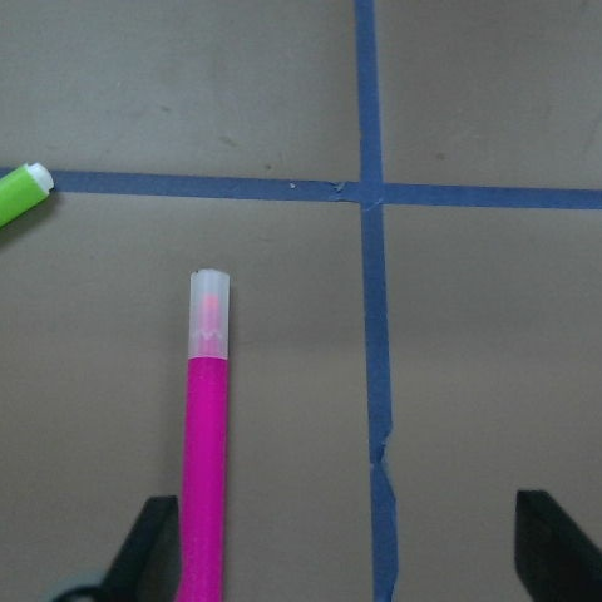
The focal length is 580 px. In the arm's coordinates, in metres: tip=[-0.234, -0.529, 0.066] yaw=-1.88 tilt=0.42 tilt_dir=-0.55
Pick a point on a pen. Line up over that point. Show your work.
Pen: pixel (202, 477)
Going straight down, the gripper lands at: (314, 502)
Offset right in the image ≈ -0.043 m
Offset up in the image ≈ 0.010 m
Image right, in the arm's axes = (cos(yaw), sin(yaw)) = (cos(-1.88), sin(-1.88)) = (-0.304, -0.953)
Image up, in the arm's axes = (-sin(yaw), cos(yaw)) = (0.953, -0.304)
Move = offset right × image right + offset up × image up = -0.043 × (-0.304, -0.953) + 0.010 × (0.953, -0.304) = (0.023, 0.038) m
Goal = tip + move = (-0.234, -0.529) + (0.023, 0.038) = (-0.211, -0.491) m
Distance to move = √(0.023² + 0.038²) = 0.044 m
Already lined up (within 0.02 m)? 0.044 ≥ 0.02, so no
